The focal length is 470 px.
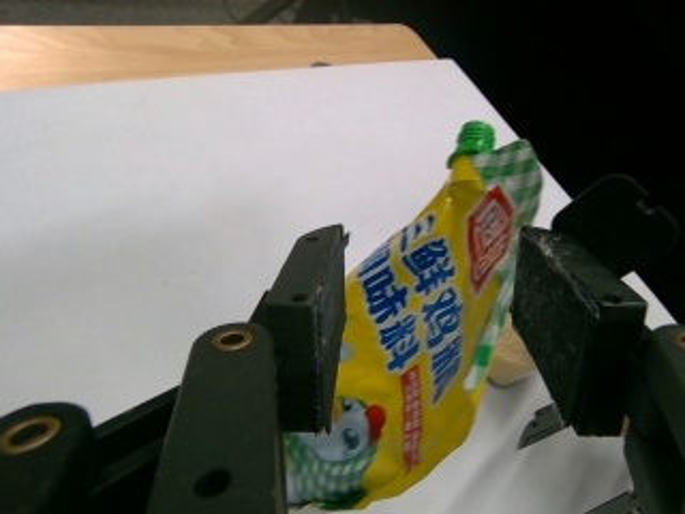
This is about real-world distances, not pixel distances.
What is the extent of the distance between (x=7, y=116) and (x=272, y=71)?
8.80 inches

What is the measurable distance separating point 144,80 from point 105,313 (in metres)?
0.198

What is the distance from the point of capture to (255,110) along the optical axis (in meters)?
0.412

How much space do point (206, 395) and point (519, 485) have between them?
34.6 centimetres

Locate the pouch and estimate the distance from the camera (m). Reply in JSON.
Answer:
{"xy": [435, 279], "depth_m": 0.192}

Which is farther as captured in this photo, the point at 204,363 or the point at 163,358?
the point at 163,358

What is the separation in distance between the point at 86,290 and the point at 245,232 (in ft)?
0.349

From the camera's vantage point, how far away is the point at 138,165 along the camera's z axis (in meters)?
0.327

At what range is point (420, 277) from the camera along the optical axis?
0.198m

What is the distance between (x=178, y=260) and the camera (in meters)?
0.303

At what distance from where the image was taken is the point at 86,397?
241 mm

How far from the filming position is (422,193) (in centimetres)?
46.2

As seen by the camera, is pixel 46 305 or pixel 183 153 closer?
pixel 46 305

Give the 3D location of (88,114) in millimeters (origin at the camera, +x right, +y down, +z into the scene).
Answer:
(-170, -97, 330)

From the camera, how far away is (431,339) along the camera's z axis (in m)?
0.179

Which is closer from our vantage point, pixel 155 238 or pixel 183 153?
pixel 155 238

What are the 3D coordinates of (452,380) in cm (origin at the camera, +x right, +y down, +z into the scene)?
(4.0, 4.4, 16.3)

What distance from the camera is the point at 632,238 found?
13.13 inches
